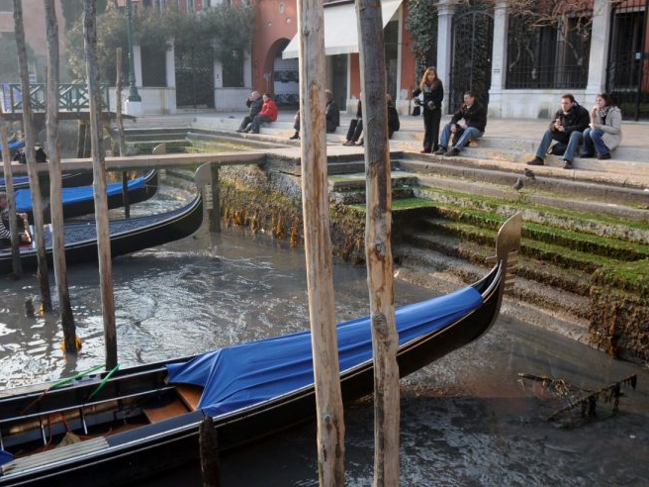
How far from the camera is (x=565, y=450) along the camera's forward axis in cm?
412

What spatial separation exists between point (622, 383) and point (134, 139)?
12.4 meters

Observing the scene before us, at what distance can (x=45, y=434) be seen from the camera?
156 inches

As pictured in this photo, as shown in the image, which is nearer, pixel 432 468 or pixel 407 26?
pixel 432 468

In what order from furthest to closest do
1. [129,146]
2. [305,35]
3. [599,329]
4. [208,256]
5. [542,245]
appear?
[129,146] > [208,256] > [542,245] > [599,329] > [305,35]

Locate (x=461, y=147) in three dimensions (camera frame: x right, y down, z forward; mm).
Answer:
(1629, -1136, 8798)

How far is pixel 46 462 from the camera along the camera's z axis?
3449 millimetres

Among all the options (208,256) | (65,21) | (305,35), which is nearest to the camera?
(305,35)

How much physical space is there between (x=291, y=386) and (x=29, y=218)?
23.7 ft

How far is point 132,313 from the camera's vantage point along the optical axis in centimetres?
671

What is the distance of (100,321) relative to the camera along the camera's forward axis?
649 centimetres

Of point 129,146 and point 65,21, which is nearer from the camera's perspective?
point 129,146

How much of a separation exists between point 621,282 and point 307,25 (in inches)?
138

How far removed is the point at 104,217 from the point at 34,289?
3.06 metres

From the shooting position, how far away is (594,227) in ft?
20.6

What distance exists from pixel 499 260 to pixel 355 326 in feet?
3.32

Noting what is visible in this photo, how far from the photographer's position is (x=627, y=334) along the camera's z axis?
16.7ft

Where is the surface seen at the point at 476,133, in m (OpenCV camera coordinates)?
(1.80, -1.31, 8.76)

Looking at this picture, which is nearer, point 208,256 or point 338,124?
point 208,256

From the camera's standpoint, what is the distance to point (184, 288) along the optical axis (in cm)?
751

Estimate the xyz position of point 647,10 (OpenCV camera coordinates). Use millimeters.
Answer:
(4257, -3072, 9829)

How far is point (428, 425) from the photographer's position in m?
4.51

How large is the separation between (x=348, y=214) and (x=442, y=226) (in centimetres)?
118
